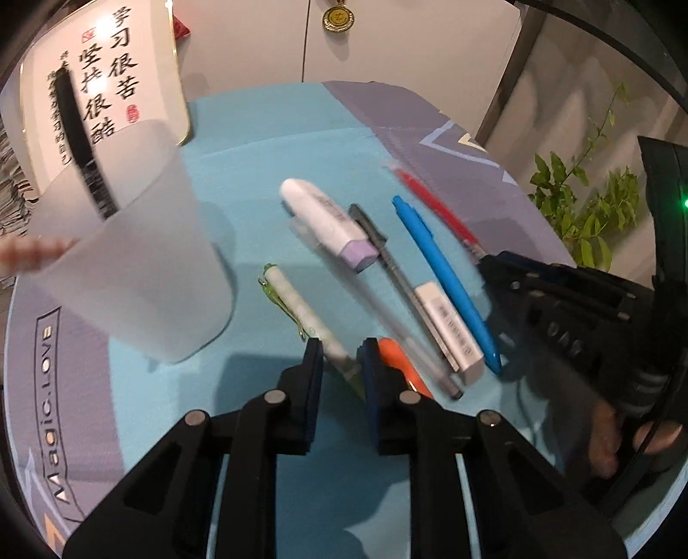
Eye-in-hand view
Relative to pixel [220, 277], pixel [206, 112] is further back by 13 centimeters.
Relative to pixel [400, 220], pixel [185, 81] is further back by 16 centimeters.
Relative to pixel [468, 366], pixel [347, 208] is further back by 6 centimeters.
From the lens, pixel [433, 220] is about 19 centimeters away.
